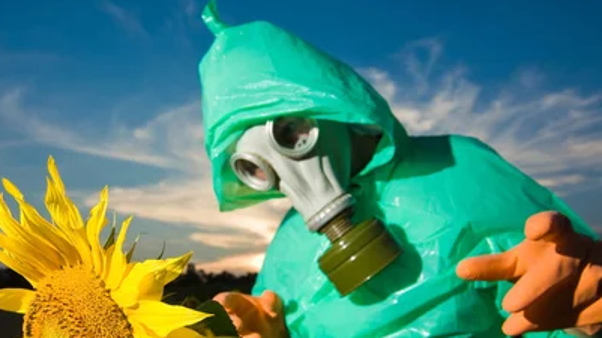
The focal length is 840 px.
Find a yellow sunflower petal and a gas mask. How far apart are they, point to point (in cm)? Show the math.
Yellow sunflower petal: pixel (65, 212), depth ≈ 68.0 cm
Gas mask: pixel (317, 193), depth ≈ 112.4 cm
Difference in the image plane ≈ 23.9 cm
Depth difference = 112.4 - 68.0 = 44.4 cm
Straight-line distance = sqrt(difference in the image plane^2 + depth difference^2) = sqrt(23.9^2 + 44.4^2) = 50.4 cm
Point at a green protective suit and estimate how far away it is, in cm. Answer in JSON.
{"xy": [416, 308], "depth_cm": 111.6}
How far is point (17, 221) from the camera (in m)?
0.70
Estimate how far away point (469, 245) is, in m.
1.12
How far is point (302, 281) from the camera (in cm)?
126.1
